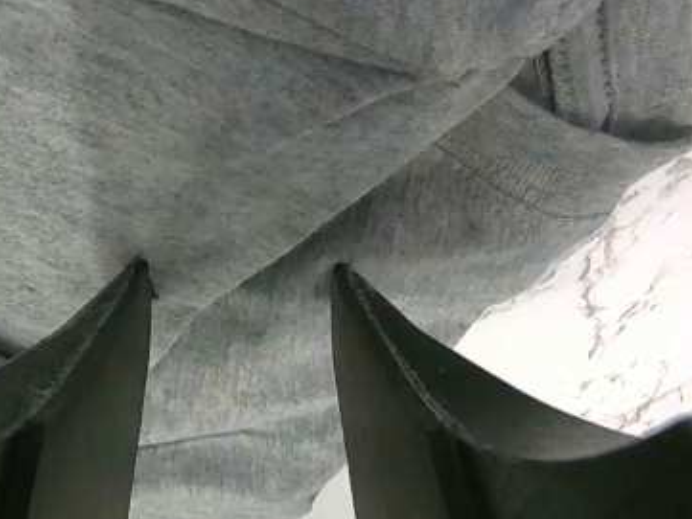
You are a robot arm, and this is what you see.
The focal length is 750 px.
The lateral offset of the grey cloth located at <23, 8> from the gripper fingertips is 3.1 centimetres left.
